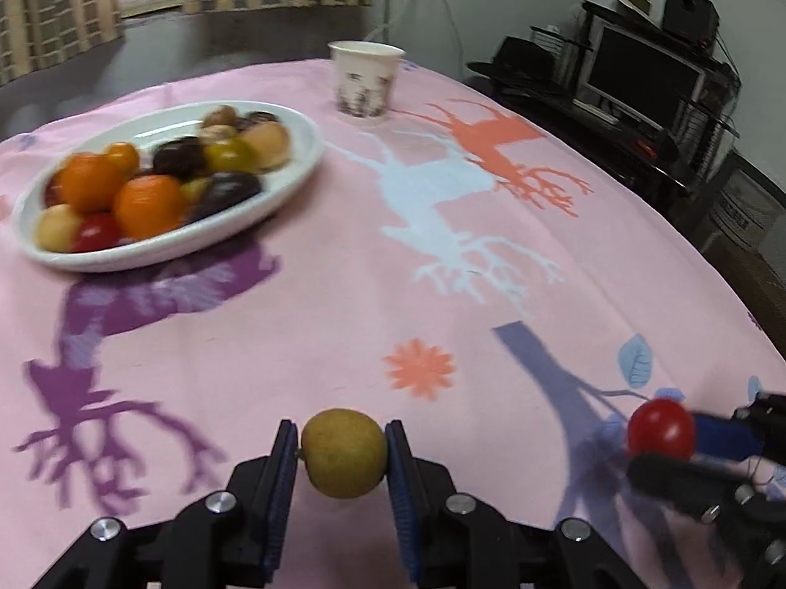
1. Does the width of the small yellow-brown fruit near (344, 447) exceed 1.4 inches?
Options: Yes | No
No
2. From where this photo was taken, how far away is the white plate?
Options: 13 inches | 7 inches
13 inches
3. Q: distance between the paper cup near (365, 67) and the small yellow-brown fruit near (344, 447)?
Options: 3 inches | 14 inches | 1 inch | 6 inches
14 inches
